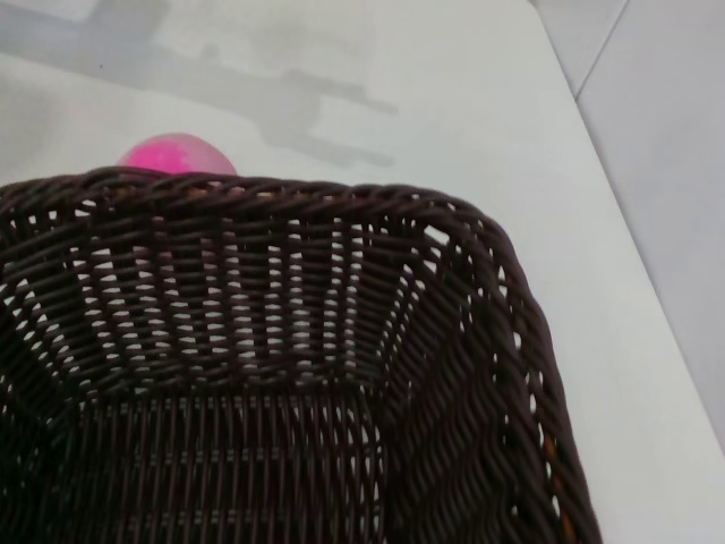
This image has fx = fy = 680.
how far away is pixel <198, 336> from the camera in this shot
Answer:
32 centimeters.
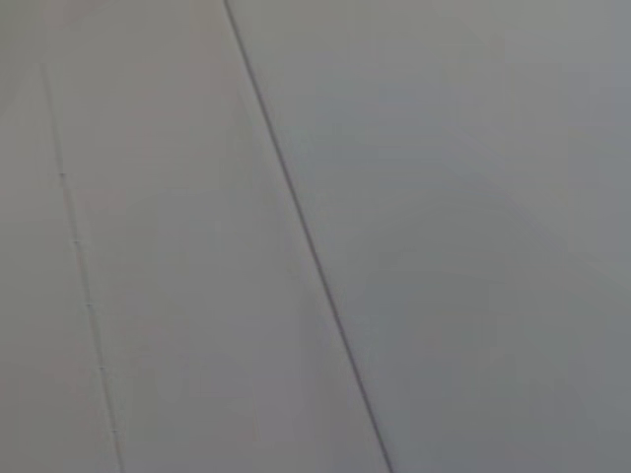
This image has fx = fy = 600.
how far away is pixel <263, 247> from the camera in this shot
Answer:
48 centimeters.
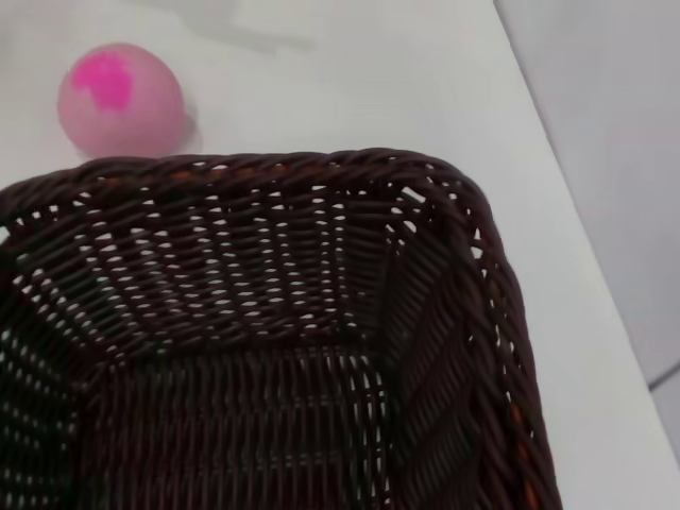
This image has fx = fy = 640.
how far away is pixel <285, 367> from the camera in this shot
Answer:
37 centimeters.
